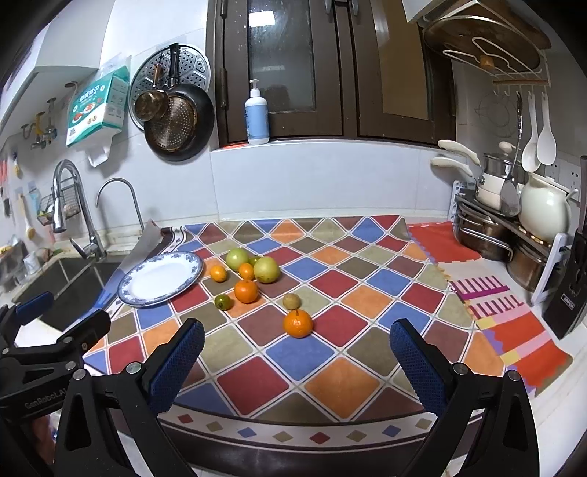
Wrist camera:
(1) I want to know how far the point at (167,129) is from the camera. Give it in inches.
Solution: 18.1 in
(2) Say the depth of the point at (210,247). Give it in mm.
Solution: 576 mm
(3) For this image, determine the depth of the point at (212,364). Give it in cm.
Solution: 26.2 cm
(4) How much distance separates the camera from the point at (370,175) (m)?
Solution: 0.572 m
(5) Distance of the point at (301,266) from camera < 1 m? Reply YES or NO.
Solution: YES
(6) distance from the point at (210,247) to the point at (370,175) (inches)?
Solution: 18.7 in
